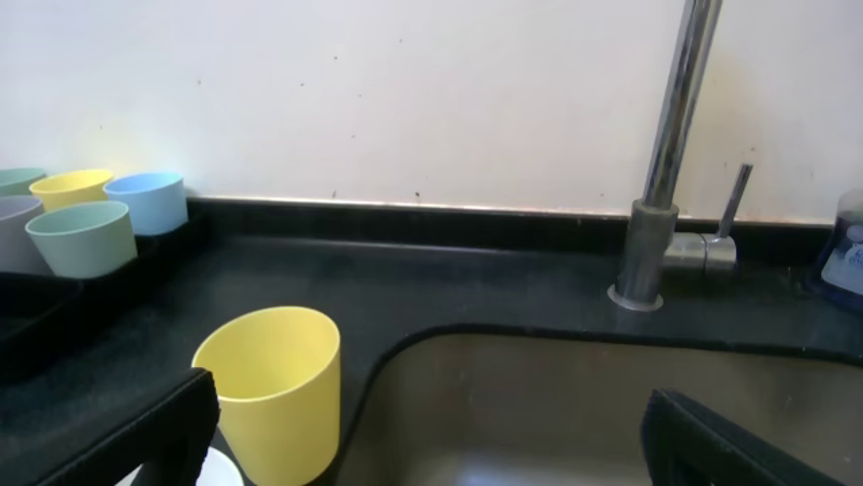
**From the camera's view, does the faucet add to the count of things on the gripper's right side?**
Yes.

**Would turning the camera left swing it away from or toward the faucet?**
Away from.

